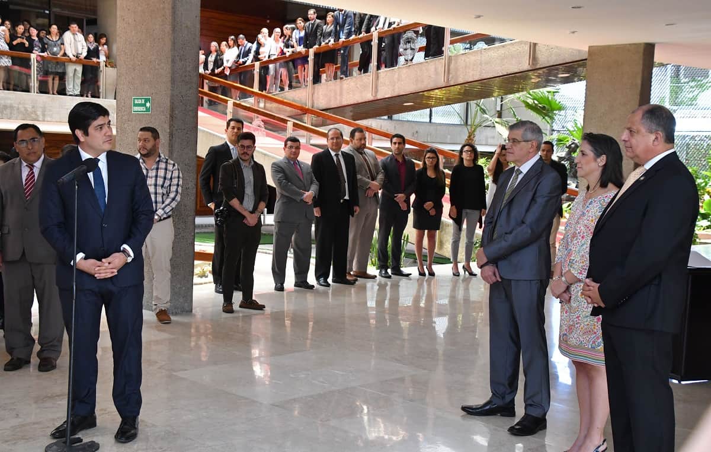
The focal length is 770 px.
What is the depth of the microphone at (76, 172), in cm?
367.6
